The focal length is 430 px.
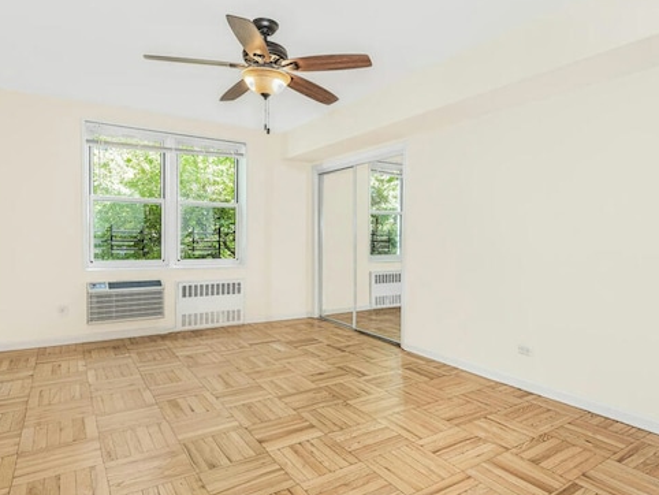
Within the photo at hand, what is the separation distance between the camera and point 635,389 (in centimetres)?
255

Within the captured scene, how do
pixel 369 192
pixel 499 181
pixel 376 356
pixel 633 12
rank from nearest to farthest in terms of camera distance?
pixel 633 12, pixel 499 181, pixel 376 356, pixel 369 192

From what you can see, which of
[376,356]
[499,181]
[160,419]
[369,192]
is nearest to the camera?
[160,419]

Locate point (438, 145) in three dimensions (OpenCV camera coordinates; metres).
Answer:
(1.02, -0.95, 3.98)

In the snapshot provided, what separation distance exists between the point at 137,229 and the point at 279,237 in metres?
1.70

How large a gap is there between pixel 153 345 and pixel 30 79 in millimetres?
2736

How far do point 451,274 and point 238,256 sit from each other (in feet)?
9.79

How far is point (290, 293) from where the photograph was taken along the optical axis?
239 inches

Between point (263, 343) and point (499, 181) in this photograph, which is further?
point (263, 343)

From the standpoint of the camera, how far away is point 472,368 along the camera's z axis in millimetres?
3647

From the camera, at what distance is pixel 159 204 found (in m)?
5.29

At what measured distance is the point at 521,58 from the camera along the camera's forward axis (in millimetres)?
2683

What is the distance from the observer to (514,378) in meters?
3.29

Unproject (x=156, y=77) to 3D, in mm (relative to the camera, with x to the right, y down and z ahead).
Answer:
(-1497, -1490, 3956)

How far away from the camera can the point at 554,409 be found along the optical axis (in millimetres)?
2845

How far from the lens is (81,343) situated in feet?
15.9

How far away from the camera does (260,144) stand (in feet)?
19.1

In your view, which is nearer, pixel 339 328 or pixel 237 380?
pixel 237 380

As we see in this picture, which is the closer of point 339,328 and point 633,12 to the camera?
point 633,12

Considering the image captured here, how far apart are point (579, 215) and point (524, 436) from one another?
150 cm

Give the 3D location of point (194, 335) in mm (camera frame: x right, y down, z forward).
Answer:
(-1523, 1011, 5139)

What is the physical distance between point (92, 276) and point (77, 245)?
364 millimetres

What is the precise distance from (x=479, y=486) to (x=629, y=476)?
77cm
